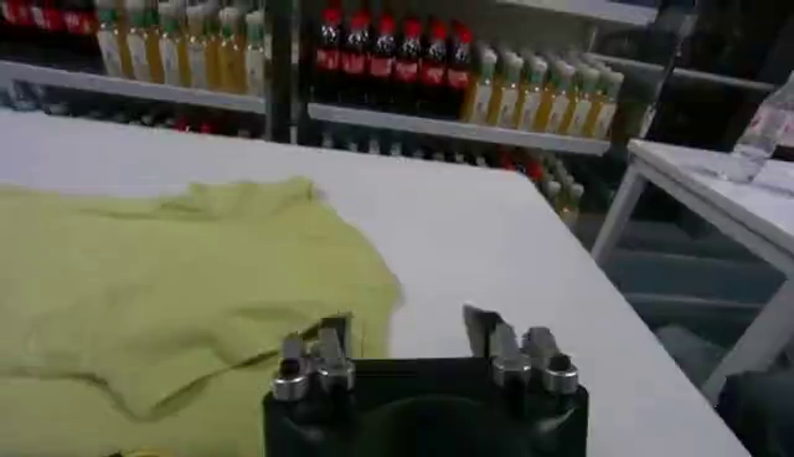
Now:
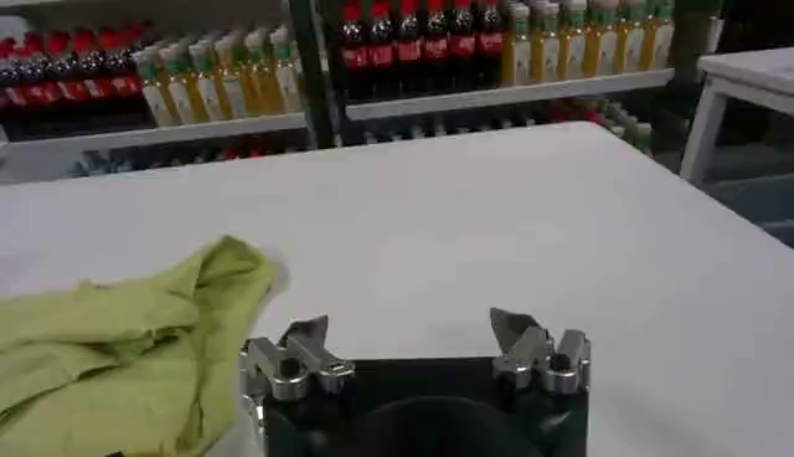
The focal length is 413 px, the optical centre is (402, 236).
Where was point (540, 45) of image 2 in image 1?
[500, 92]
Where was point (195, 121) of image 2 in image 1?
[149, 79]
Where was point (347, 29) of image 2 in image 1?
[325, 30]
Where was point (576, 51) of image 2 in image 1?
[531, 106]
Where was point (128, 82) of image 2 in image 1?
[82, 21]
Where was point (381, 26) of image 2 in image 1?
[358, 36]
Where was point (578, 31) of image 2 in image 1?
[536, 89]
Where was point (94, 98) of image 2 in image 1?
[39, 28]
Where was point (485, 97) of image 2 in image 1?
[444, 127]
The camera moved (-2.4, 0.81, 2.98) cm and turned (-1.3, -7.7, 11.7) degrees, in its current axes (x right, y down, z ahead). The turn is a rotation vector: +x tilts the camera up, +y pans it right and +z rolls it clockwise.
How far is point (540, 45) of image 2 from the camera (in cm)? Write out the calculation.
Same point in image 1: (500, 92)
Lens distortion: small
With the camera's turn undone = (500, 92) rotated by (1.3, 7.7, -11.7) degrees = (527, 52)
Parallax in x = 527 − 540 = -13 px
Pixels from centre = 527 − 402 = 125 px
Depth = (focal length × move right − pixels from centre × move ahead) / parallax = (413 × (-2.4) − 125 × 2.98) / (-13) = (-991.2 − 372.5) / (-13) = -1363.7 / (-13) = 104.9 cm
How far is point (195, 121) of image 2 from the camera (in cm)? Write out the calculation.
Same point in image 1: (149, 79)
Lens distortion: small
With the camera's turn undone = (149, 79) rotated by (1.3, 7.7, -11.7) degrees = (193, 126)
Parallax in y = 126 − 121 = 5 px, too small to triangulate
Depth ≈ 113.3 cm
